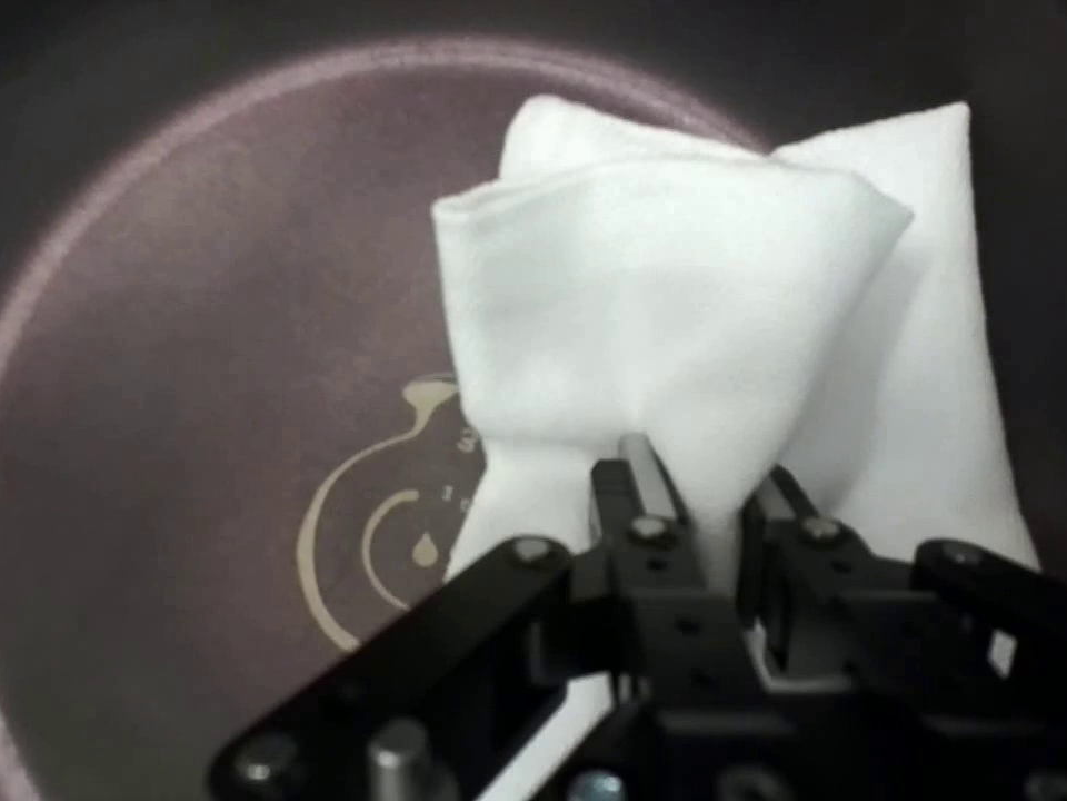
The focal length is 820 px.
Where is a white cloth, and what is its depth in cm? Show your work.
Pixel: (696, 298)
Opposite edges: (453, 351), (982, 328)
Apparent span = sqrt((982 - 453)^2 + (351 - 328)^2) = 529 px
Real span: about 10.4 cm
Distance = focal length * real span / apparent span = 820 * 10.4 / 529 = 16.1 cm
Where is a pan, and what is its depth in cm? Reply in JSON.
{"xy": [153, 457], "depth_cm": 19.6}
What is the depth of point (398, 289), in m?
0.193
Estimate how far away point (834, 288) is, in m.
0.140
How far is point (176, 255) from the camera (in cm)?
19.6
